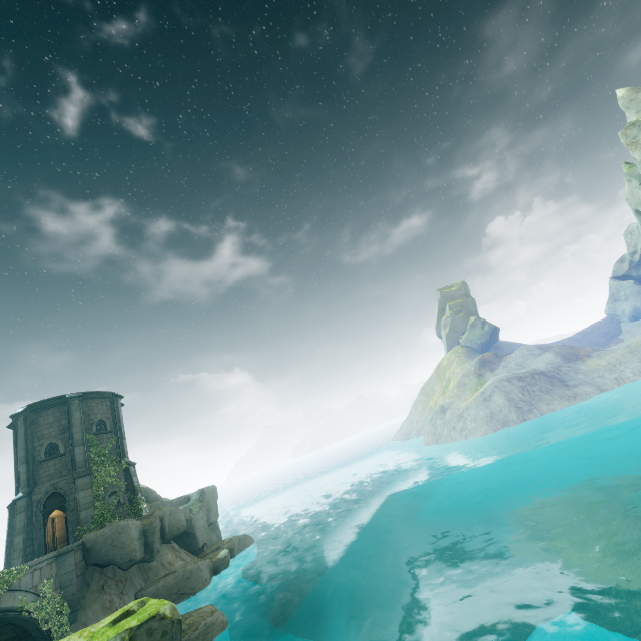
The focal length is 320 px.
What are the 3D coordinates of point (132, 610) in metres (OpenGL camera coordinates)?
(-5.52, -8.52, -9.42)

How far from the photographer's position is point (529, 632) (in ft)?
49.3

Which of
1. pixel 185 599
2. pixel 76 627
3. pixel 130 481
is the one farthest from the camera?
pixel 130 481

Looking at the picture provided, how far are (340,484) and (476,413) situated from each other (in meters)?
38.7

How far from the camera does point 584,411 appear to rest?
28.7 metres

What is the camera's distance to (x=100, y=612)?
17.2 metres

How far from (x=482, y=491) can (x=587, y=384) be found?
16.3 meters

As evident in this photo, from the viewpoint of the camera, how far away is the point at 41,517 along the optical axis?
20406 millimetres

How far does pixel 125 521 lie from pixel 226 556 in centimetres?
695

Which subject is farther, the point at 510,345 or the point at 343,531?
the point at 510,345

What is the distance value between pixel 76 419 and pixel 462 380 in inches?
1693

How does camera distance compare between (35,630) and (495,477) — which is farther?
(495,477)

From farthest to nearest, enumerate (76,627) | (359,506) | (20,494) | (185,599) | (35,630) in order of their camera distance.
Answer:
(359,506) → (20,494) → (185,599) → (76,627) → (35,630)

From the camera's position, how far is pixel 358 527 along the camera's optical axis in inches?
1452

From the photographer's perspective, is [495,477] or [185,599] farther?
[495,477]

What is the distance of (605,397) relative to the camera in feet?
97.7

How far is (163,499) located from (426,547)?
23305mm

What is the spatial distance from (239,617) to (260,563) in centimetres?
3252

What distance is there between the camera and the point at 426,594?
965 inches

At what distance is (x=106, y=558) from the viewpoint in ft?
61.8

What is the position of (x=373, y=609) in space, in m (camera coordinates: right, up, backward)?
(4.12, -22.65, -25.12)

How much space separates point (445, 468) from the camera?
3475cm

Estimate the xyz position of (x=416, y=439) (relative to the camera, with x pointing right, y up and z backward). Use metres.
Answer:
(16.85, -20.91, -56.47)
